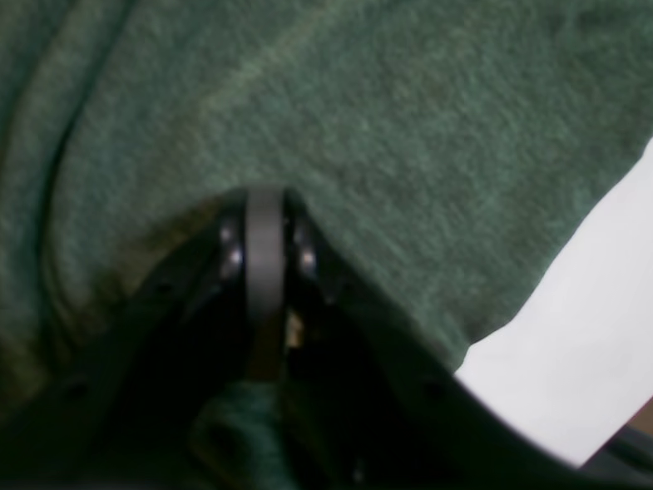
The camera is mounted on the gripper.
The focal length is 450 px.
i need the depth for point (466, 30)
[inches]
Answer:
5.6
What is the direct line distance between point (610, 8) and point (335, 289)? [inches]
Answer:
5.4
Which has the larger depth value, point (400, 86) or point (489, 341)?
Answer:
point (489, 341)
What's the spatial distance between point (466, 30) and point (400, 86)? [inches]
Answer:
1.0
What's the depth to point (610, 8)? [inches]
Answer:
6.1
